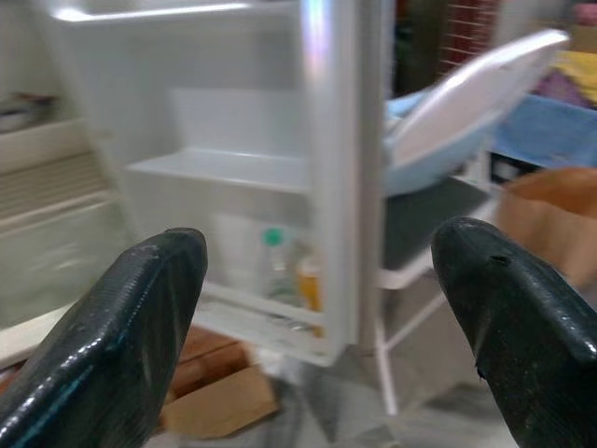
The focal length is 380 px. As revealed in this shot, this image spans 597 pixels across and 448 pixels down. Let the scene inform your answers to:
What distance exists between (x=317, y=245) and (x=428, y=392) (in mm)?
584

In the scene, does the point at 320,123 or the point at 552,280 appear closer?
the point at 552,280

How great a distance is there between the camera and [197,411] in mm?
844

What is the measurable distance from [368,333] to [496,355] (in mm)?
641

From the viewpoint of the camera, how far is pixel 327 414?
0.857 meters

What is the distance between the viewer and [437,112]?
49.9 cm

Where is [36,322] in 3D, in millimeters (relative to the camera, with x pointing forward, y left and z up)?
(815, 569, -209)

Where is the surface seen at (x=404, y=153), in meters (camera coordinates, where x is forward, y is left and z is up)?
(0.544, -0.149, 0.103)

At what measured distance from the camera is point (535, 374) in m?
0.064

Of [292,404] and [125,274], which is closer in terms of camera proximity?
[125,274]

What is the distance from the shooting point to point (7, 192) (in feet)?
2.688

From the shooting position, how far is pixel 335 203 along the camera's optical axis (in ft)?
1.589

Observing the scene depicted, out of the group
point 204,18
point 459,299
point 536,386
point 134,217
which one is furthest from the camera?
point 134,217

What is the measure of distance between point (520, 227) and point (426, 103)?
705 millimetres

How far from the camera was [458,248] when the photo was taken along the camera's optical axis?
0.089m

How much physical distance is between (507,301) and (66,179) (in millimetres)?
949

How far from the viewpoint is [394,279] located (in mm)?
659

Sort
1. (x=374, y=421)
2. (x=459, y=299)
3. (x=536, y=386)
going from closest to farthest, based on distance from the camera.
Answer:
(x=536, y=386), (x=459, y=299), (x=374, y=421)

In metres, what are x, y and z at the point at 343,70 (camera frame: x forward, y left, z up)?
(0.413, -0.047, 0.169)

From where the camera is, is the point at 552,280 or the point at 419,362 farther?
the point at 419,362

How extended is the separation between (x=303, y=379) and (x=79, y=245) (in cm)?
59.5

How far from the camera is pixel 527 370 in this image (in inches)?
2.58

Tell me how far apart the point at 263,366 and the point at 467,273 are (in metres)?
0.951
